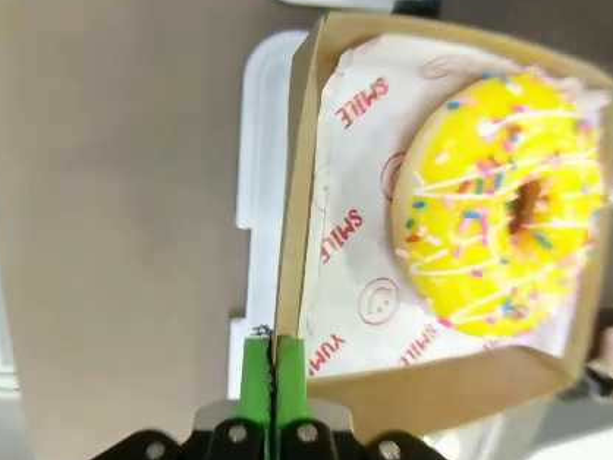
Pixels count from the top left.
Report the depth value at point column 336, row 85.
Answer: 14.9 cm
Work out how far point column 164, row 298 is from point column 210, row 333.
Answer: 6.3 cm
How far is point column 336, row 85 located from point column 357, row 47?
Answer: 1.3 cm
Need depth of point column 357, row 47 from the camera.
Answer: 14.3 cm
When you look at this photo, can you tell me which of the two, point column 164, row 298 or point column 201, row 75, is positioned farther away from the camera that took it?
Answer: Point column 164, row 298
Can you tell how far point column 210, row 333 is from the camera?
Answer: 54.7 cm
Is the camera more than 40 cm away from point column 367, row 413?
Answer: No
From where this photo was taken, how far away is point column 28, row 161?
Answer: 44.5 cm
